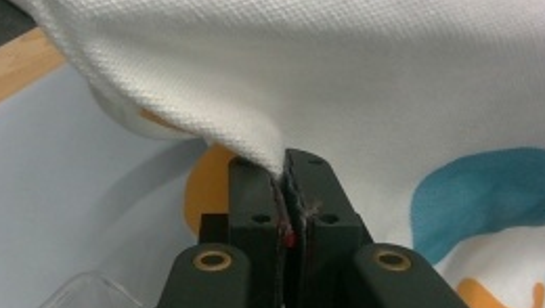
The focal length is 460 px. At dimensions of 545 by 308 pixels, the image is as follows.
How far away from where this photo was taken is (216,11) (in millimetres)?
86

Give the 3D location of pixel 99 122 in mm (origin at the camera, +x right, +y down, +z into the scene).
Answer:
(-125, -23, 321)

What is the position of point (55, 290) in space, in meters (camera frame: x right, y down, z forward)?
(-0.120, 0.075, 0.238)

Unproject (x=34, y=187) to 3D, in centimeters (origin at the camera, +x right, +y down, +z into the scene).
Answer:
(-15.2, 2.1, 27.8)

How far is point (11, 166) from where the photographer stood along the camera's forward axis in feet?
0.94

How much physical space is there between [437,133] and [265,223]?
0.08m

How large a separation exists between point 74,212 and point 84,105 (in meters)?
0.10

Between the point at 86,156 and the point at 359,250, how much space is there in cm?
26.4

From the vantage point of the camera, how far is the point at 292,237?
89mm

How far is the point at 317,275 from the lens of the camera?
0.08 metres

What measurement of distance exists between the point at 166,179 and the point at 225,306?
0.24 metres

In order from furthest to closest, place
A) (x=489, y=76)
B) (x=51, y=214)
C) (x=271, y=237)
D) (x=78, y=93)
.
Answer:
1. (x=78, y=93)
2. (x=51, y=214)
3. (x=489, y=76)
4. (x=271, y=237)

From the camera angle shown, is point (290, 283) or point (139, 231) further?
point (139, 231)

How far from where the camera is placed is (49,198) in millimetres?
275

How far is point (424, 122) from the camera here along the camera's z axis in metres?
0.13

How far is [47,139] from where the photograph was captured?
1.000 ft

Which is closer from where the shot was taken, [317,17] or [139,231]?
[317,17]

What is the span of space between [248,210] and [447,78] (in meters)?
0.06

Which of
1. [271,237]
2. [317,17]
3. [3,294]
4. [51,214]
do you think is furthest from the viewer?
[51,214]

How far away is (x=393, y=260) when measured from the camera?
7.7 cm

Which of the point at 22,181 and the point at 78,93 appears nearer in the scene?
the point at 22,181

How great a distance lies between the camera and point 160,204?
0.28 metres

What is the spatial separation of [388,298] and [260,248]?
0.03 m
